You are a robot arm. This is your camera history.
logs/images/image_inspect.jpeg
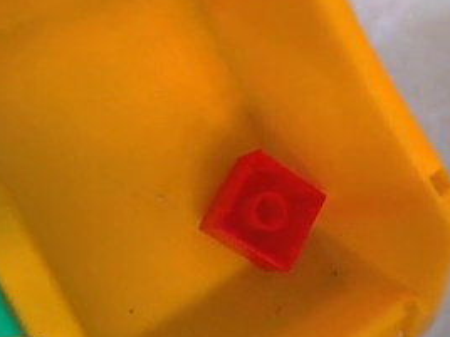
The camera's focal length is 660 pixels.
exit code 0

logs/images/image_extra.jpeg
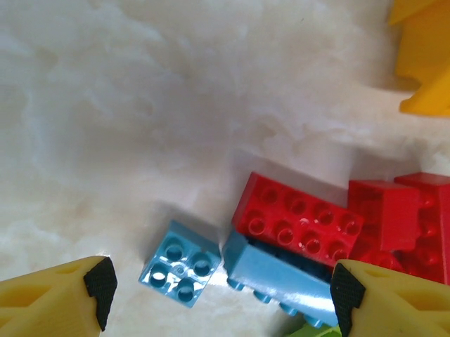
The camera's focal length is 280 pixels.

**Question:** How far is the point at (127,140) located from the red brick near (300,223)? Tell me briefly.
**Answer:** My estimate is 4.0 in.

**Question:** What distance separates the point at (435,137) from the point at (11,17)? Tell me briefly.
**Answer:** 9.6 in or so.

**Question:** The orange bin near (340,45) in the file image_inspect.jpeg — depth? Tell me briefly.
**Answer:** Depth: 7.7 in.

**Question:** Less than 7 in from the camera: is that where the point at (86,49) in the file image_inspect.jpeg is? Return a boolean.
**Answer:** false

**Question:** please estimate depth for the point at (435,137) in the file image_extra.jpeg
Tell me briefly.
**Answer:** Maybe 6.5 in.

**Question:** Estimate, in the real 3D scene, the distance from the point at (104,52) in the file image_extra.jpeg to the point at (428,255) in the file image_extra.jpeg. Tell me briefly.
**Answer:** About 8.0 in apart.

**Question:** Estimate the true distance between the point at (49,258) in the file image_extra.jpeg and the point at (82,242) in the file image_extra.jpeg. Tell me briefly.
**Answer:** Looks like 0.8 in.

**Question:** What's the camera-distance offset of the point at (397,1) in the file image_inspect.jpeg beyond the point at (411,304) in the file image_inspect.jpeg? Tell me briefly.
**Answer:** Around 2.7 in, I think.

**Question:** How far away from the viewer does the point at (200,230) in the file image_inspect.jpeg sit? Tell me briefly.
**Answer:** Looks like 9.7 in.

